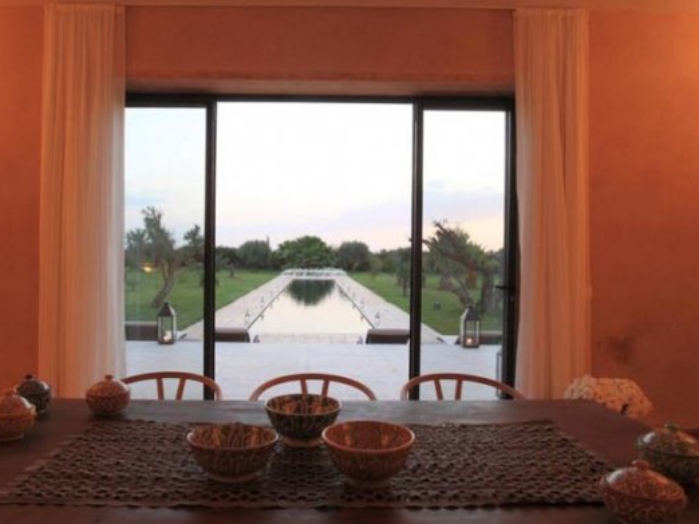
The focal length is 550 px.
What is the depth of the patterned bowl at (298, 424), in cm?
141.5
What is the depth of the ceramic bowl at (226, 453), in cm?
119.9
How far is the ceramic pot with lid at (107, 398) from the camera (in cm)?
167.6
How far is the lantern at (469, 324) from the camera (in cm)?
365.2
